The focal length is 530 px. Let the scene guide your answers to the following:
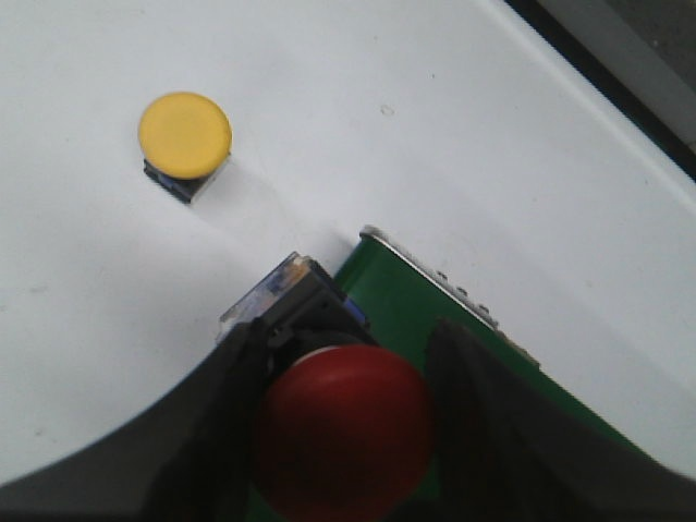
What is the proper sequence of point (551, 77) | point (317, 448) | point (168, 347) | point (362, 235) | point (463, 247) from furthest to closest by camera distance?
point (551, 77), point (463, 247), point (168, 347), point (362, 235), point (317, 448)

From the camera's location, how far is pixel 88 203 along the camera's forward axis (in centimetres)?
28.8

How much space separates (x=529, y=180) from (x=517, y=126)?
1.46 inches

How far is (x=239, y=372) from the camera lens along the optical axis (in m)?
0.103

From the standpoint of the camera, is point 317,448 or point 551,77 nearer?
point 317,448

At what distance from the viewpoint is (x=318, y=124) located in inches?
12.73

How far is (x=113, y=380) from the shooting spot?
288 mm

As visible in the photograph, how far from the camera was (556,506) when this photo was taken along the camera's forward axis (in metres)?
0.067

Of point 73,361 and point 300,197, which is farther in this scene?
point 300,197

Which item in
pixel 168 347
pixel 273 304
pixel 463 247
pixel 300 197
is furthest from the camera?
pixel 463 247

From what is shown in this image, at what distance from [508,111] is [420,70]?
6.7 centimetres

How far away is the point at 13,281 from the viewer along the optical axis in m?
0.277

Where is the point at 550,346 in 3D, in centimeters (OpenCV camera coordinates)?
(13.4, 5.6, 35.7)

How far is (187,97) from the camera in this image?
0.230 meters

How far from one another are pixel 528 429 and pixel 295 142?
0.265 m

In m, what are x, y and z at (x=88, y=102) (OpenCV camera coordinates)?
(-0.141, -0.086, 0.290)

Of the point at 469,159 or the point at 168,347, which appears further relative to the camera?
the point at 469,159

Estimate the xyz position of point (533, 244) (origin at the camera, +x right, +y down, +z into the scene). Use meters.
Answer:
(0.124, -0.011, 0.357)

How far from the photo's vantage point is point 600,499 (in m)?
0.062

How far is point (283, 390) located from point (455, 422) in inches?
1.34

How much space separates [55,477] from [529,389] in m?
0.072

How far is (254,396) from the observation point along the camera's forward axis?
11.5 centimetres

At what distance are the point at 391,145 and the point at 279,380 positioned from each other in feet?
0.816
